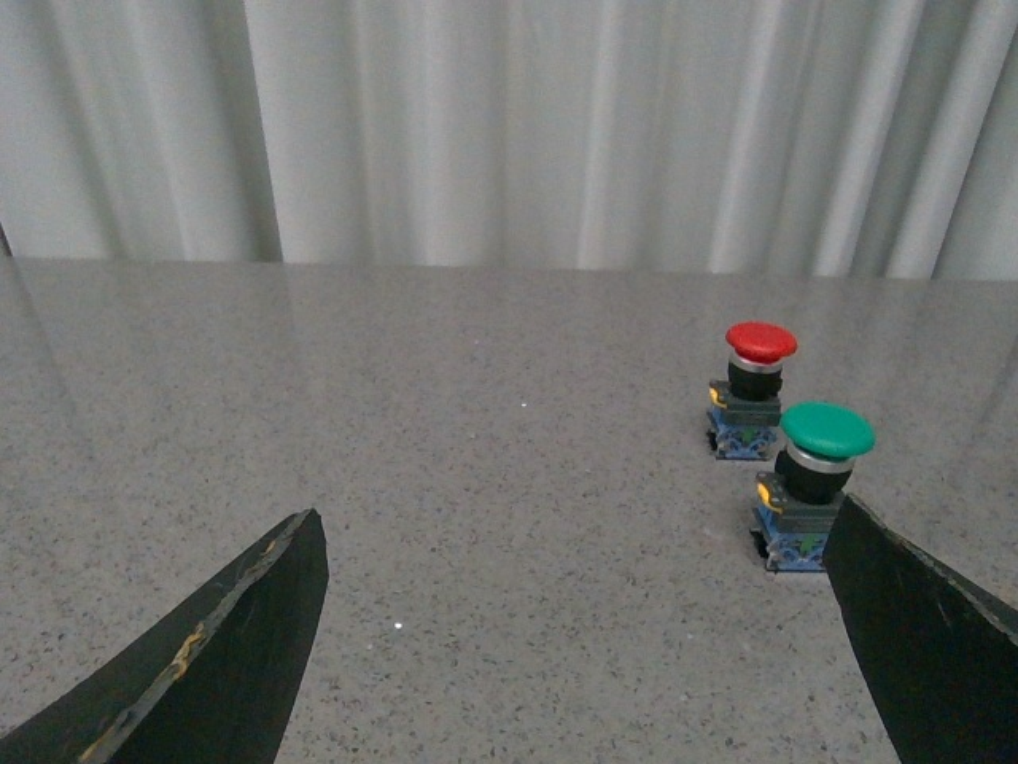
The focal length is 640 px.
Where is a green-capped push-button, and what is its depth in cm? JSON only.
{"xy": [829, 430], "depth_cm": 27.1}
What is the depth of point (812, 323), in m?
0.565
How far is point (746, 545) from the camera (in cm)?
31.5
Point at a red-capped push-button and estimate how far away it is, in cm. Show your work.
Pixel: (761, 343)
Edges: (729, 343), (796, 343)
Size in pixels = 796 - 729 = 67 px
True size ≈ 3.5 cm
Distance = focal length × true size / size in pixels = 640 × 3.5 / 67 = 33.4 cm
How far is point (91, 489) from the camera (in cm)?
34.7
